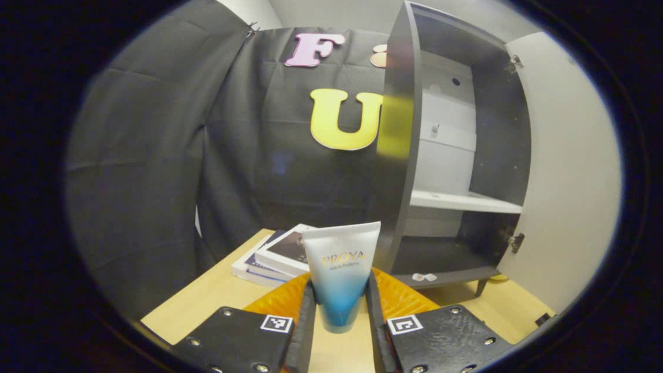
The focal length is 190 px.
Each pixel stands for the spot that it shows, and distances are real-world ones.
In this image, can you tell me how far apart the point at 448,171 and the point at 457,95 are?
201mm

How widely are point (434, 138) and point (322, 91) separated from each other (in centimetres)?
44.5

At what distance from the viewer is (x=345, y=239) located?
0.326 ft

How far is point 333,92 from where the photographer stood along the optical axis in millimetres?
583

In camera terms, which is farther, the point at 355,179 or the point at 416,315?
the point at 355,179

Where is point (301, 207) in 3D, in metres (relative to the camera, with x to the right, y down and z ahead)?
(-0.102, 0.082, 0.627)

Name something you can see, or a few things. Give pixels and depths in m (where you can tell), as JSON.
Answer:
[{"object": "light wooden table", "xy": [202, 304]}, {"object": "pale cabinet door", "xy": [565, 169]}, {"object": "white-to-blue plastic cosmetic tube", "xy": [340, 272], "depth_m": 0.099}]

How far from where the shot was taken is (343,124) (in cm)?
59.7

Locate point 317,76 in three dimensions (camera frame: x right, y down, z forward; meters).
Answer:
(-0.059, -0.467, 0.590)

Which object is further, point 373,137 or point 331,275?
point 373,137

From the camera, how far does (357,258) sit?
0.101m

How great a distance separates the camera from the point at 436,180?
0.342 m

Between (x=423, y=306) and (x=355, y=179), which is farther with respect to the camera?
(x=355, y=179)

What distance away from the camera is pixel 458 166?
320 mm

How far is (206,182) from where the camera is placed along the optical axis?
0.623 metres

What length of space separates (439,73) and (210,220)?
94.4cm

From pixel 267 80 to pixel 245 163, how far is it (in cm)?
38.9

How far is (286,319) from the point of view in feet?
0.211
